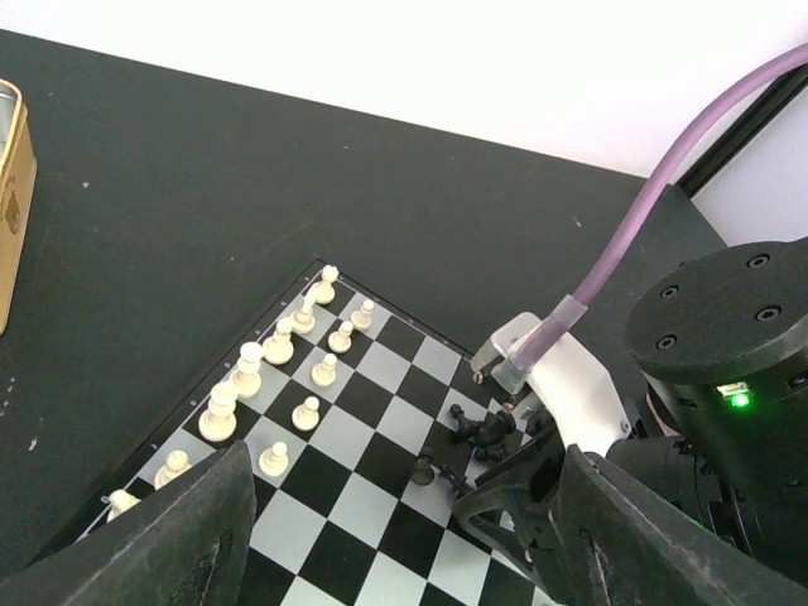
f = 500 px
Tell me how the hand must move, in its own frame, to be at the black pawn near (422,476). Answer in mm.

Right 7 mm, down 152 mm and forward 154 mm.

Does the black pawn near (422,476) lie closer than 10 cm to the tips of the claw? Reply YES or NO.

NO.

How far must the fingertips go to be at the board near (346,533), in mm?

197 mm.

